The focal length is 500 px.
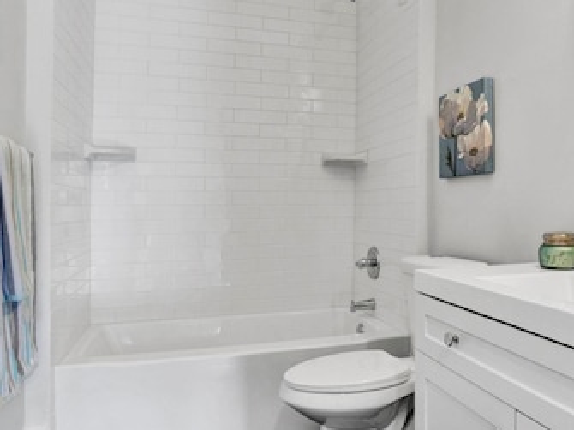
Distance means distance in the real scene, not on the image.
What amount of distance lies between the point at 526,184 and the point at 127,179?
2.17m

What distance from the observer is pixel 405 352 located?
7.93 feet

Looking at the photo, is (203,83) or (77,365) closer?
(77,365)

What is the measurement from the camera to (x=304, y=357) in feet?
7.64

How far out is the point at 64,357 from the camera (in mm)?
2302

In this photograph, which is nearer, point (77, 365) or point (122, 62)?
point (77, 365)

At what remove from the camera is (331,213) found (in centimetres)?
323

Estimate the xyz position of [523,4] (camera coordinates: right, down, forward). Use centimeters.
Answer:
(85, -76, 169)

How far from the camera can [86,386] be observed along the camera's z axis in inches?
86.8

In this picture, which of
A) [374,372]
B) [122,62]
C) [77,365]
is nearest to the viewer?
[374,372]

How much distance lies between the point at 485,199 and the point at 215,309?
5.90 feet

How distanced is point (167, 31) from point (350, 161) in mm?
1309

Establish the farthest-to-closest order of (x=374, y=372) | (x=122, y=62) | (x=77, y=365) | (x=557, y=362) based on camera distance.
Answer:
(x=122, y=62)
(x=77, y=365)
(x=374, y=372)
(x=557, y=362)

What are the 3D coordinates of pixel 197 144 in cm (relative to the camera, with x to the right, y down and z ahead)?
(-51, -42, 307)

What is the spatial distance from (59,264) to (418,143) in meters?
1.68

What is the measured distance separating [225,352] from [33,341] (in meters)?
0.74

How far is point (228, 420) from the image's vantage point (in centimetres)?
227

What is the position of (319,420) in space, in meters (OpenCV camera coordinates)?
(0.13, 0.75, 1.84)

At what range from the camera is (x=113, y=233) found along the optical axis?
298 centimetres

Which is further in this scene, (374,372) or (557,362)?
(374,372)

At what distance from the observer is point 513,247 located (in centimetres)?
175

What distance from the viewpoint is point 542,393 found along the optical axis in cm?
91

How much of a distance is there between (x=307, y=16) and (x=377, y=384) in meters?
2.35
